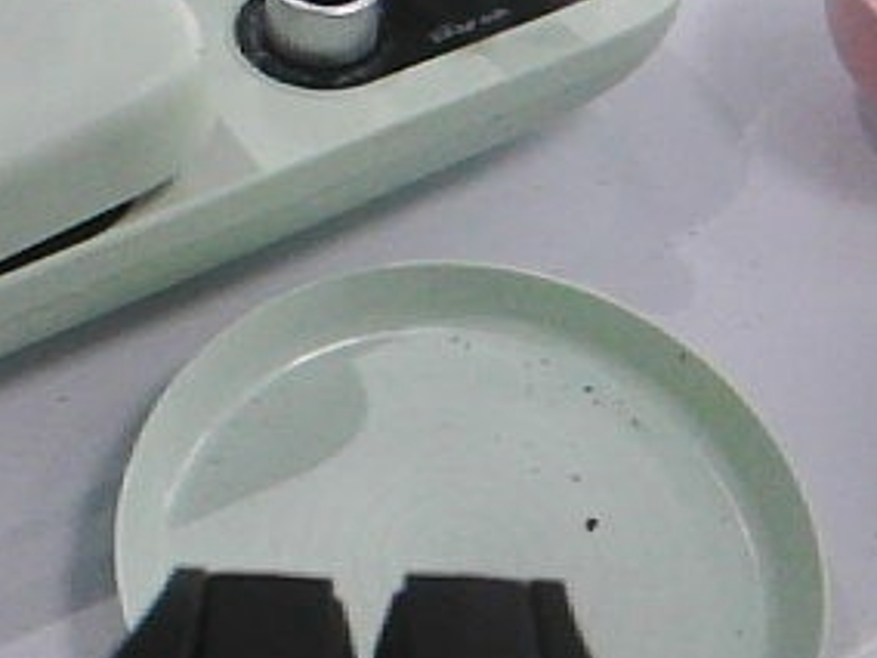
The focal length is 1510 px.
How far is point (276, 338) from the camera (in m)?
0.437
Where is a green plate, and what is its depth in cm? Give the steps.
Location: (399, 421)
Endpoints: (169, 387), (823, 622)
Size in pixels = √((823 − 169)² + (622 − 387)²) = 695 px
True size ≈ 18.4 cm
Distance from the camera = focal length × true size / size in pixels = 1510 × 18.4 / 695 = 40.0 cm
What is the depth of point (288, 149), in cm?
42.2
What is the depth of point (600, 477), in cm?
42.8
